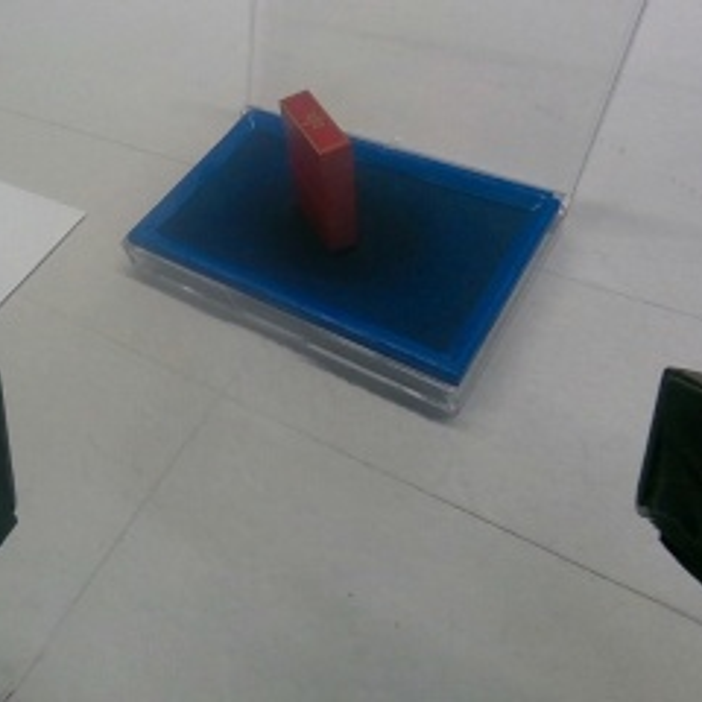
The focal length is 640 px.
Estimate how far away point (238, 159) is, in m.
0.255
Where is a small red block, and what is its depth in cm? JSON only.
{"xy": [320, 168], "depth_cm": 19.2}
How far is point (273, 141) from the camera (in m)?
0.258
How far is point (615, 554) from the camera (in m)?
0.166
